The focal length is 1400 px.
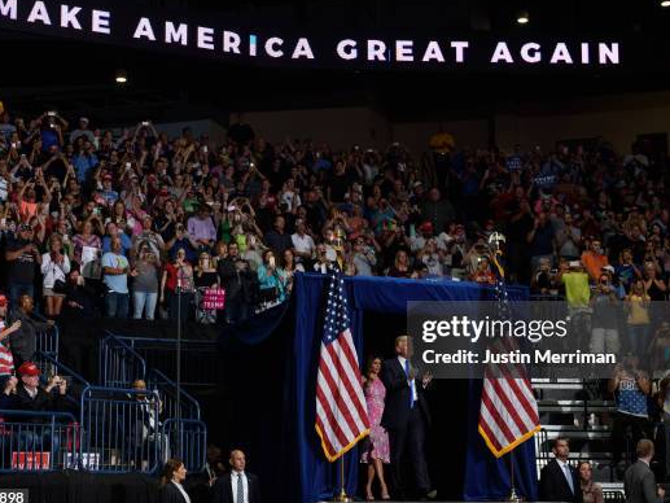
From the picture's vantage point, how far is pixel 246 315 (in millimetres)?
22267

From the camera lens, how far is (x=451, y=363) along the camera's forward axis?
59.0 feet

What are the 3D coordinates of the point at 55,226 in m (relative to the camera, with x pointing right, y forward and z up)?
(-4.29, 21.45, 0.39)

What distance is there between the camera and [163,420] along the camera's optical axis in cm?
1847

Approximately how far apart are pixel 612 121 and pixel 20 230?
19.9m

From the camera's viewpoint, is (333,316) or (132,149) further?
(132,149)

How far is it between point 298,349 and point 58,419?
3.02 m

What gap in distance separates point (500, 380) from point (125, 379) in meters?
5.66

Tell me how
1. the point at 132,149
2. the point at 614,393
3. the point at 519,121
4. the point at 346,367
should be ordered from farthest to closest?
the point at 519,121 → the point at 132,149 → the point at 614,393 → the point at 346,367

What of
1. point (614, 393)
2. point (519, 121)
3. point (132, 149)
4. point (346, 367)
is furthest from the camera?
point (519, 121)

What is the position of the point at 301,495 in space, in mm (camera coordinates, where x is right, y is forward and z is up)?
(-396, 16455, -2871)

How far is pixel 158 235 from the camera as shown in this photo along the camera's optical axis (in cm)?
2299

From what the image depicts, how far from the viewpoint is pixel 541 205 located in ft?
90.3

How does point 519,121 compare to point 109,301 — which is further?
point 519,121

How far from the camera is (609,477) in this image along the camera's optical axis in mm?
19437

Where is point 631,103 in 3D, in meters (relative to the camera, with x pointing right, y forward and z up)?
(7.61, 35.90, 3.81)

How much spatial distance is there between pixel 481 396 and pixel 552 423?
374cm

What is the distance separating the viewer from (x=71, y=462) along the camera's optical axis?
16.2 meters

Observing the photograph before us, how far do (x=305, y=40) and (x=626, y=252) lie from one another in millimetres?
9728

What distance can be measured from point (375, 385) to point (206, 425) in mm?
3212

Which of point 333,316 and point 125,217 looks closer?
point 333,316

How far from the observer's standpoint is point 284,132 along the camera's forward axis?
35.1 m

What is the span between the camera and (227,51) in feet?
99.3
